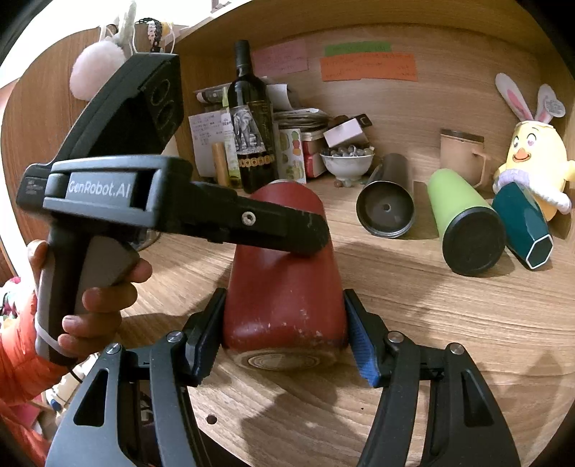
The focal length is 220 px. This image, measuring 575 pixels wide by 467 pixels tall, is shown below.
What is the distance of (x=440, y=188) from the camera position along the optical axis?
0.664ft

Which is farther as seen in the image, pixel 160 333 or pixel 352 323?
pixel 160 333

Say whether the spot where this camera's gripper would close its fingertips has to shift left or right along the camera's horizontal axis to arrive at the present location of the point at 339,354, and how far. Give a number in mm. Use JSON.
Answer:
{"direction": "right", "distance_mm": 25}

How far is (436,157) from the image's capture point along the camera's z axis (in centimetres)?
35.1

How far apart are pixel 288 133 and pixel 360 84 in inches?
7.79

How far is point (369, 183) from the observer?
0.20 metres

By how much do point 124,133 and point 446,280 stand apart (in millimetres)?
248

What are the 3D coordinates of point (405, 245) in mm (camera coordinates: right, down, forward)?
(126, 7, 204)

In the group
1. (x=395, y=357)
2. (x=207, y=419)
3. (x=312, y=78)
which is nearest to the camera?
(x=395, y=357)

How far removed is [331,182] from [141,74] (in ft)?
1.26

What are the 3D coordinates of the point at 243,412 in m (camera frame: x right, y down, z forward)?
(-0.021, 0.092, 0.090)

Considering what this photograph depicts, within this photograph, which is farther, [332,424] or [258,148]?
[258,148]

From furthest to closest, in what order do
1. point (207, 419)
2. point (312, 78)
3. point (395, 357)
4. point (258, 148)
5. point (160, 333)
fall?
point (312, 78) → point (258, 148) → point (160, 333) → point (207, 419) → point (395, 357)

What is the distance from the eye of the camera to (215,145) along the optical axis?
41.4 cm

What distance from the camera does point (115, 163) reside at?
0.06 m

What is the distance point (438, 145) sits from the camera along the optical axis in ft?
1.11

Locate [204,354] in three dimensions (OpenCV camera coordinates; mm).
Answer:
(-30, 44, 73)

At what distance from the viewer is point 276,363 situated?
0.313 feet

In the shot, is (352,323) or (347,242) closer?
(352,323)

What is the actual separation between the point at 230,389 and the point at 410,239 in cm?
21.9

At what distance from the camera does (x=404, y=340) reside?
70 millimetres

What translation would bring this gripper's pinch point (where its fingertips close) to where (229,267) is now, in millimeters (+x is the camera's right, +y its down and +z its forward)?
(-53, -9, 81)

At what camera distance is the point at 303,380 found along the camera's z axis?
0.344 ft

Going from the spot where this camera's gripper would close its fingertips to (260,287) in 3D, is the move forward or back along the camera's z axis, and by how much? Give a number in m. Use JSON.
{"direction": "back", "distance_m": 0.037}

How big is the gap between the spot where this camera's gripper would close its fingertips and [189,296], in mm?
96

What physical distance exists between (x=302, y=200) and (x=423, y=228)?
7.20 inches

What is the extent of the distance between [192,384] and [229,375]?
57 millimetres
